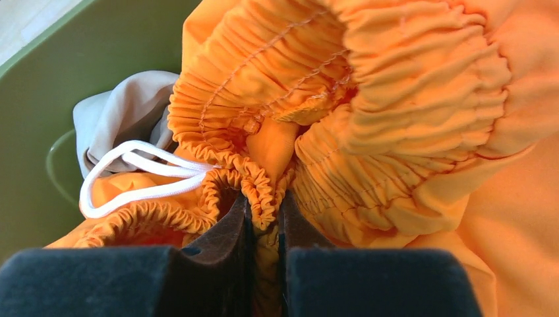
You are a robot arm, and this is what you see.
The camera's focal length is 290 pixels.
[request] Do you think the spot at (93, 135) or the spot at (493, 64) is closer to the camera?
[reply] the spot at (493, 64)
[request] From where this photo was taken, how far away is the spot at (506, 272)?
[reply] about 5.0 inches
[request] Give a pixel on the pale grey cloth, and its distance along the optical axis in inches. Not visible? Then just say "N/A".
[reply] (125, 112), 6.1 inches
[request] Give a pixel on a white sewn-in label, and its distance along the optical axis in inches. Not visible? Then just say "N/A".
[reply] N/A
